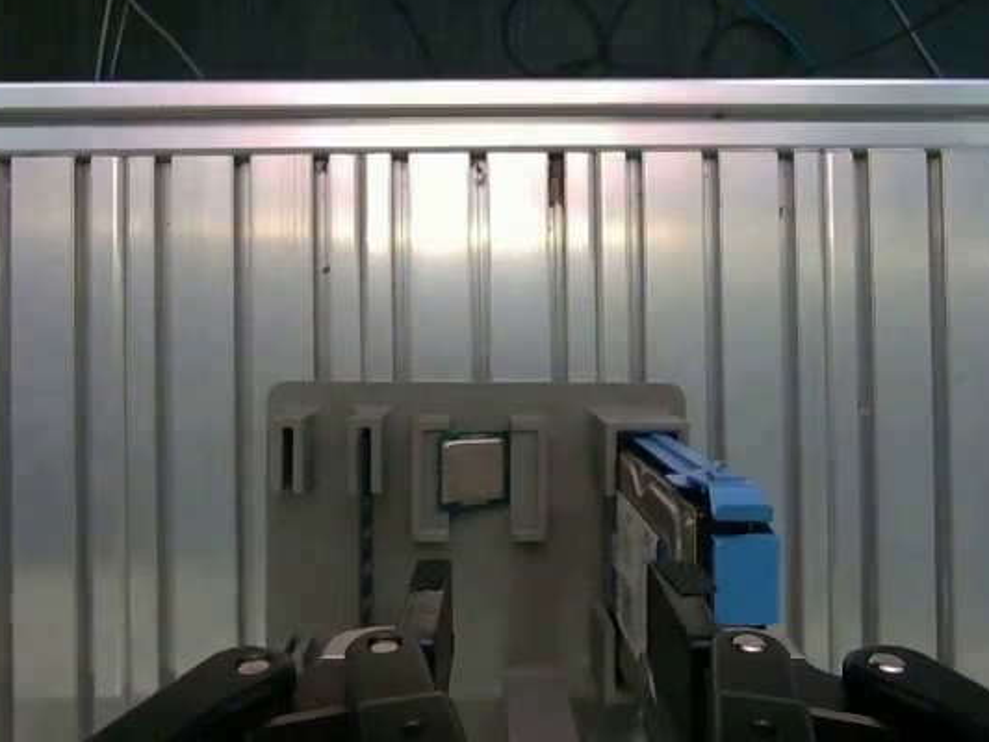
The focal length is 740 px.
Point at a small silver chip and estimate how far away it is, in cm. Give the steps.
Pixel: (472, 472)
Opposite edges: (473, 434), (473, 505)
Span in pixels = 505 − 434 = 71 px
True span ≈ 3.4 cm
Depth = focal length × true span ÷ span in pixels = 740 × 3.4 ÷ 71 = 35.4 cm
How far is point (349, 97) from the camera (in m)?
0.37
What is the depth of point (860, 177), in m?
0.39
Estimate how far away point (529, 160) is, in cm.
37.8
